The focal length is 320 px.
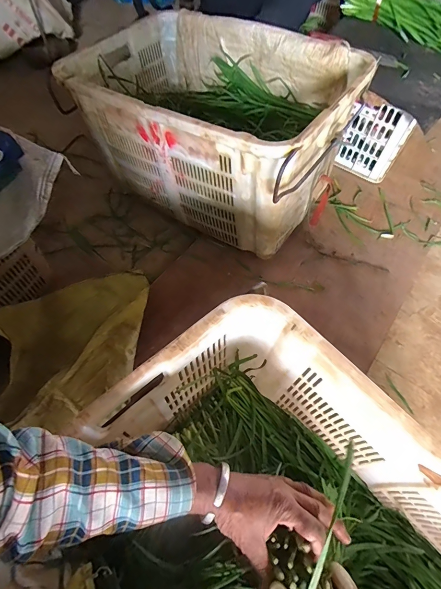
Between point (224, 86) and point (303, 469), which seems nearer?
point (303, 469)

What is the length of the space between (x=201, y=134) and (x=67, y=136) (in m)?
0.788

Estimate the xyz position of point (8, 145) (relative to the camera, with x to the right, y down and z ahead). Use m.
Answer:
(-0.356, -0.249, 0.576)

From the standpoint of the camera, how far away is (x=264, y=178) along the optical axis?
2.214 feet

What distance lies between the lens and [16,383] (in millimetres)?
736

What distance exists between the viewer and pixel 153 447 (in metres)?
0.348

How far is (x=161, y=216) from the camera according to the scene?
1051mm

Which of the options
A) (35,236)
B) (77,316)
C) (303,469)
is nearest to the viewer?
(303,469)

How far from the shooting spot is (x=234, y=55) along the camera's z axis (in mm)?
960

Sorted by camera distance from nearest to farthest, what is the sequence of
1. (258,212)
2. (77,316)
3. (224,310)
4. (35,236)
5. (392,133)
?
1. (224,310)
2. (258,212)
3. (77,316)
4. (392,133)
5. (35,236)

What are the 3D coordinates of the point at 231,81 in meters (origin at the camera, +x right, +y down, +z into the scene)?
(0.037, -0.624, 0.992)

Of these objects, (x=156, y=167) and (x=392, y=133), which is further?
(x=392, y=133)

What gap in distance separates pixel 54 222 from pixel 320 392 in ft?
3.232

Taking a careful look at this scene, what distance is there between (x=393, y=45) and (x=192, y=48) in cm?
61.8

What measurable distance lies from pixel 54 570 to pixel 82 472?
22.7 cm

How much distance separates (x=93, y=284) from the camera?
891 millimetres

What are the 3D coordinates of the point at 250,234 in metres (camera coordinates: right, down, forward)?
(0.080, -0.151, 0.839)

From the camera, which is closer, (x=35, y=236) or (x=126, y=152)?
(x=126, y=152)

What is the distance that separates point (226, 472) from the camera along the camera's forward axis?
337 millimetres

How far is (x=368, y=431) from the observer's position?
1.446 feet

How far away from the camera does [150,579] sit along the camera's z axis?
0.431m

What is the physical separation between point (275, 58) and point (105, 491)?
1038 mm

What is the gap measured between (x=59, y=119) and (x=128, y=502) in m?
1.285
